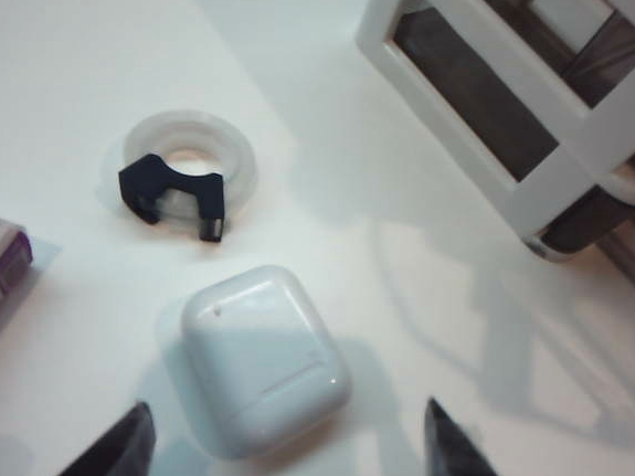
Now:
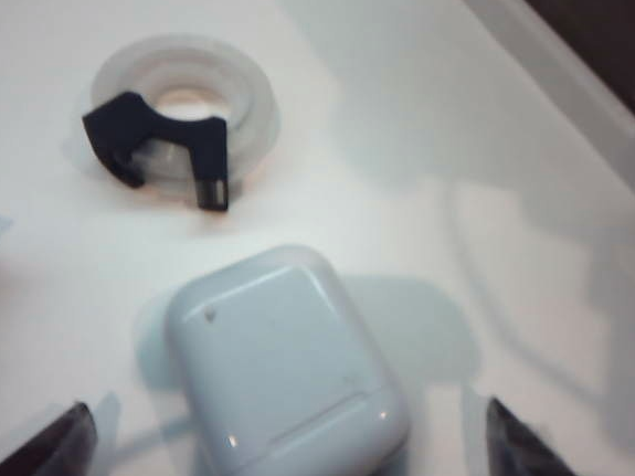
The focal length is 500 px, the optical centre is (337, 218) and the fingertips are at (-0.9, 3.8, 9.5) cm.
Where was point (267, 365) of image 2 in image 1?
[257, 344]
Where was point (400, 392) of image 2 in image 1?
[345, 365]
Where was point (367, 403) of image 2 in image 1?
[324, 369]
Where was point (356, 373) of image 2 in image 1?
[316, 350]
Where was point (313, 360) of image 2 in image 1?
[287, 342]
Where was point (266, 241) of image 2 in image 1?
[250, 263]
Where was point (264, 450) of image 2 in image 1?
[256, 398]
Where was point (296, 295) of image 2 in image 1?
[274, 299]
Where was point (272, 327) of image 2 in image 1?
[259, 320]
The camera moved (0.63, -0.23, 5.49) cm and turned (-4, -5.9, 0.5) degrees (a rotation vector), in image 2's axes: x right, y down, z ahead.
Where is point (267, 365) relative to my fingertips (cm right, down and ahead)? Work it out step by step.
In image 1: (257, 344)
Lens distortion: small
Corrected for the turn = (257, 344) rotated by (4, 5.9, -0.5) degrees = (311, 307)
Parallax in y = 307 − 365 = -58 px
Pixels from centre = 307 − 218 = 89 px
Depth = (focal length × move down − pixels from centre × move ahead) / parallax = (500 × (-0.23) − 89 × 5.49) / (-58) = (-115 − 488.61) / (-58) = -603.61 / (-58) = 10.4 cm
Right of the camera = (x − centre x) × depth / focal length = (267 − 337) × 10.4 / 500 = -1.5 cm
Down from the camera = (y − centre y) × depth / focal length = (365 − 218) × 10.4 / 500 = 3.1 cm
Offset = (right, down, depth) − fingertips = (-1.5, 3.1, 10.4) − (-0.9, 3.8, 9.5) = (-0.6, -0.7, 0.9) cm
Would closing now pinch that exact spot? maybe
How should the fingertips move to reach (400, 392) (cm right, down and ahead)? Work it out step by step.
In image 1: (345, 365)
Lens distortion: small
Corrected for the turn = (345, 365) rotated by (4, 5.9, -0.5) degrees = (397, 328)
Parallax in y = 328 − 392 = -64 px
Pixels from centre = 328 − 218 = 110 px
Depth = (focal length × move down − pixels from centre × move ahead) / parallax = (500 × (-0.23) − 110 × 5.49) / (-64) = (-115 − 603.9) / (-64) = -718.9 / (-64) = 11.2 cm
Right of the camera = (x − centre x) × depth / focal length = (400 − 337) × 11.2 / 500 = 1.4 cm
Down from the camera = (y − centre y) × depth / focal length = (392 − 218) × 11.2 / 500 = 3.9 cm
Offset = (right, down, depth) − fingertips = (1.4, 3.9, 11.2) − (-0.9, 3.8, 9.5) = (2.3, 0.1, 1.7) cm
Would closing now pinch that exact spot? maybe
